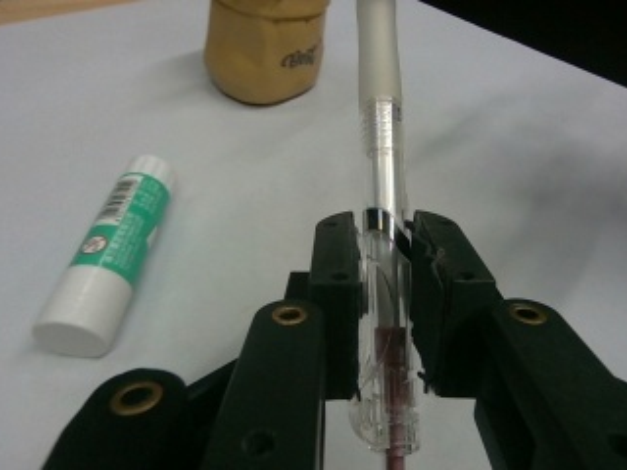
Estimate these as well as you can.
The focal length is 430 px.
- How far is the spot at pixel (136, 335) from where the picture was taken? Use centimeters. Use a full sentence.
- In this image, the depth of the spot at pixel (136, 335) is roughly 17.3 centimeters.
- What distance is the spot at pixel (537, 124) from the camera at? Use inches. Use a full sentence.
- Relative to the camera, the spot at pixel (537, 124) sits at a depth of 12.9 inches.
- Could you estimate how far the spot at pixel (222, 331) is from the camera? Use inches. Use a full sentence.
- Measured from the camera, the spot at pixel (222, 331) is 7.0 inches away.
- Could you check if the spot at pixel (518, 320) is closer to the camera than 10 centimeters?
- Yes.
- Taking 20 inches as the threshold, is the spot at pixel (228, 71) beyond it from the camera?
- No.
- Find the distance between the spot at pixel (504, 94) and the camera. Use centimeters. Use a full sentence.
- The spot at pixel (504, 94) appears at a camera distance of 35.6 centimeters.
